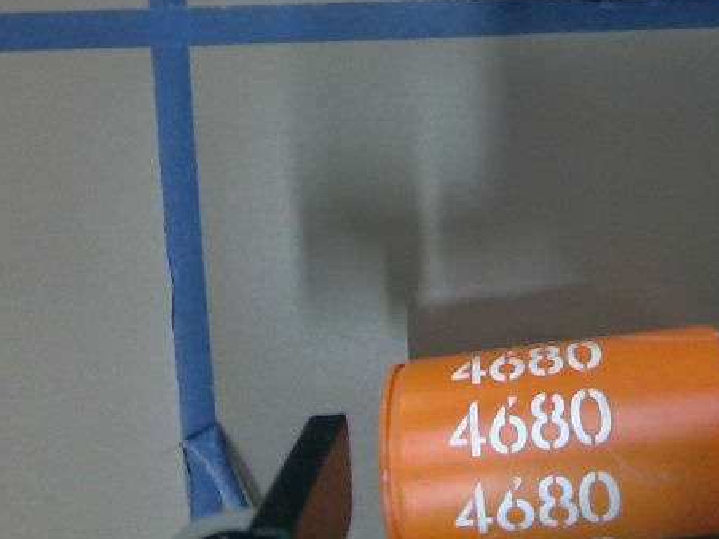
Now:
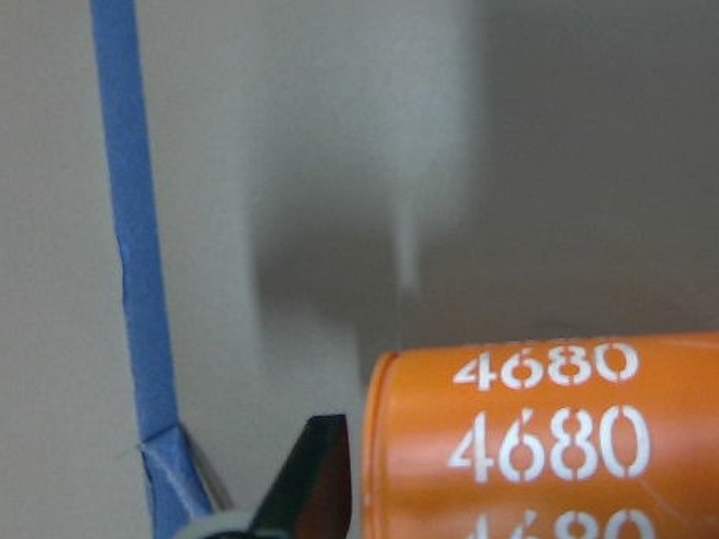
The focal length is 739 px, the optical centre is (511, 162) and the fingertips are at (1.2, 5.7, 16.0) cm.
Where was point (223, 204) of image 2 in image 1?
[260, 234]
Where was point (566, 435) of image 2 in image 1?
[543, 414]
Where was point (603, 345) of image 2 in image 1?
[574, 344]
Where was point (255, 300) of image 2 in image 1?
[287, 317]
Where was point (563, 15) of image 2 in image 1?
[543, 75]
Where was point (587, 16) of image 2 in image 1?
[562, 76]
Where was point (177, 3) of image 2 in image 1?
[226, 67]
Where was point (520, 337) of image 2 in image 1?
[507, 344]
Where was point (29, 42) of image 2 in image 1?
[100, 98]
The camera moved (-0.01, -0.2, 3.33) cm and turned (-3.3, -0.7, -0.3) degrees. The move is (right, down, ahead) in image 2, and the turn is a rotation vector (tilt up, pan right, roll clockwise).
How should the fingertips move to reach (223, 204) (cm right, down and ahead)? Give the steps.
Same point in image 1: (260, 234)
Lens distortion: small
Without the rotation = (260, 234) rotated by (3.3, 0.7, 0.3) degrees = (271, 190)
Parallax in x = 271 - 223 = 48 px
Pixels from centre = 271 - 511 = -240 px
Depth = (focal length · move right - pixels from centre · move ahead) / parallax = (739 · (-0.01) - (-240) · 3.33) / 48 = (-7.39 - (-799.2)) / 48 = 791.81 / 48 = 16.5 cm
Right of the camera = (x - centre x) · depth / focal length = (223 - 511) · 16.5 / 739 = -6.4 cm
Down from the camera = (y - centre y) · depth / focal length = (204 - 162) · 16.5 / 739 = 0.9 cm
Offset = (right, down, depth) - fingertips = (-6.4, 0.9, 16.5) - (1.2, 5.7, 16.0) = (-7.6, -4.8, 0.5) cm
Between the fingers? no
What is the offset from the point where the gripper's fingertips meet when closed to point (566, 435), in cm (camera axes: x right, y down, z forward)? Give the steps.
Same point in image 1: (543, 414)
Lens distortion: small
Without the rotation = (543, 414) rotated by (3.3, 0.7, 0.3) degrees = (550, 368)
Parallax in y = 368 - 435 = -67 px
Pixels from centre = 368 - 162 = 206 px
Depth = (focal length · move down - pixels from centre · move ahead) / parallax = (739 · (-0.2) - 206 · 3.33) / (-67) = (-147.8 - 685.98) / (-67) = -833.78 / (-67) = 12.4 cm
Right of the camera = (x - centre x) · depth / focal length = (566 - 511) · 12.4 / 739 = 0.9 cm
Down from the camera = (y - centre y) · depth / focal length = (435 - 162) · 12.4 / 739 = 4.6 cm
Offset = (right, down, depth) - fingertips = (0.9, 4.6, 12.4) - (1.2, 5.7, 16.0) = (-0.3, -1.1, -3.6) cm
Between the fingers? maybe
